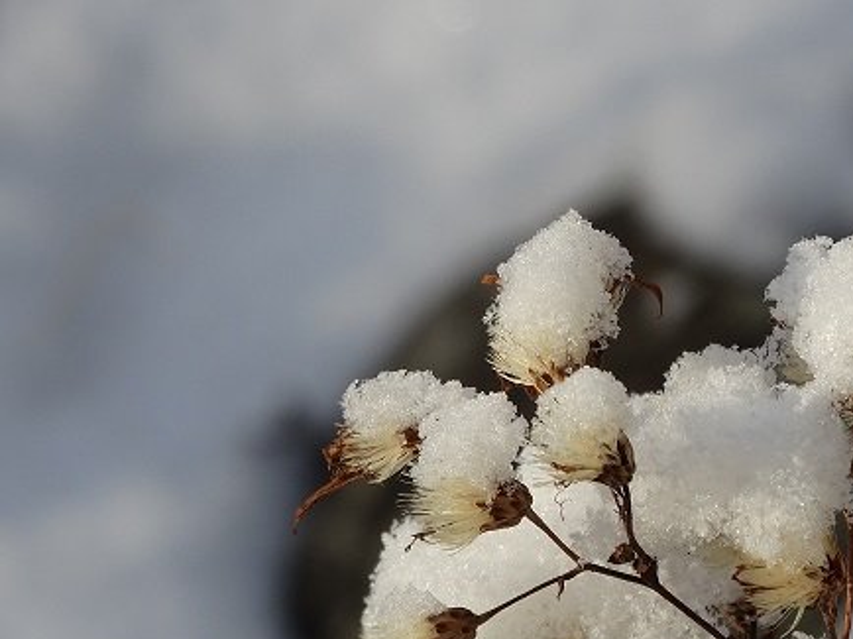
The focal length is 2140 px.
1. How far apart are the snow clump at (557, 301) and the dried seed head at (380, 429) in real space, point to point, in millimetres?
approx. 21 mm
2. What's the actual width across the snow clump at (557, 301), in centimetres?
approx. 1.2 cm
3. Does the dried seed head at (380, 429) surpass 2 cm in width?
no
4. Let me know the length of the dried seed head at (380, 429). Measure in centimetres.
approx. 1.9 cm
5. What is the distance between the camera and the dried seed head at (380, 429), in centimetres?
approx. 20.0 cm
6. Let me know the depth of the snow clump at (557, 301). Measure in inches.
approx. 7.7 in
